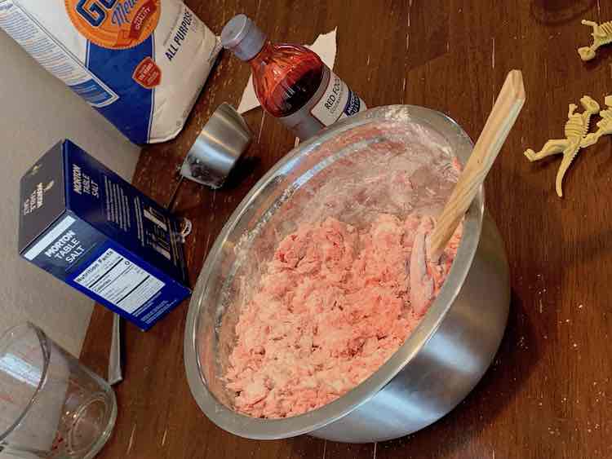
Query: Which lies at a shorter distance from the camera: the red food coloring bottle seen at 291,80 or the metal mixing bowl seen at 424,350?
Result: It looks like the metal mixing bowl is nearer.
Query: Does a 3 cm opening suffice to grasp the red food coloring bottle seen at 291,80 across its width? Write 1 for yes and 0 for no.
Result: 0
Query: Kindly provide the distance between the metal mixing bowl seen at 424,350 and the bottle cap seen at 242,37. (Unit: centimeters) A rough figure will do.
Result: 30 cm or so.
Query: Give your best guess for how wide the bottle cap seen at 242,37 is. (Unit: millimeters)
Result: About 32 mm across.
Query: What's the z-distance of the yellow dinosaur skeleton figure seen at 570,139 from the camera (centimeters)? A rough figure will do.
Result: Looks like 67 cm.
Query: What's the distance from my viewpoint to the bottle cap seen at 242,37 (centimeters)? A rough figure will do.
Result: It's roughly 73 cm from the lens.
